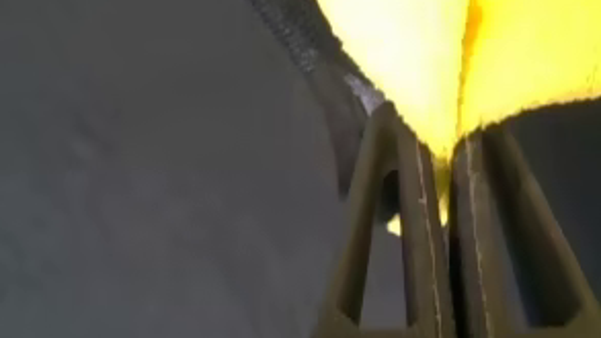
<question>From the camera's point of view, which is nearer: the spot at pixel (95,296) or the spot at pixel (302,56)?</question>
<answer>spot at pixel (302,56)</answer>
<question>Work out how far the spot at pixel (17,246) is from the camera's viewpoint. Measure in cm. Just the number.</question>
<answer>27.9</answer>
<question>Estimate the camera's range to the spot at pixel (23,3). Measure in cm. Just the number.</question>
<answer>23.1</answer>
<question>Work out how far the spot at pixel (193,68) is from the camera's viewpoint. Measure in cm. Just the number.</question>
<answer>23.5</answer>
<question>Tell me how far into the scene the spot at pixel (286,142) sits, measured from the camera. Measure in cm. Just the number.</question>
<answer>24.4</answer>
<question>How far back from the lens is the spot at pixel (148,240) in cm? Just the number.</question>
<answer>27.1</answer>
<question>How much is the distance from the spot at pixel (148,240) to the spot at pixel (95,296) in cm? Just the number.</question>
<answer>3.8</answer>
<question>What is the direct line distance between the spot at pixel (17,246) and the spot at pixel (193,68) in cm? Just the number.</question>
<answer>11.0</answer>
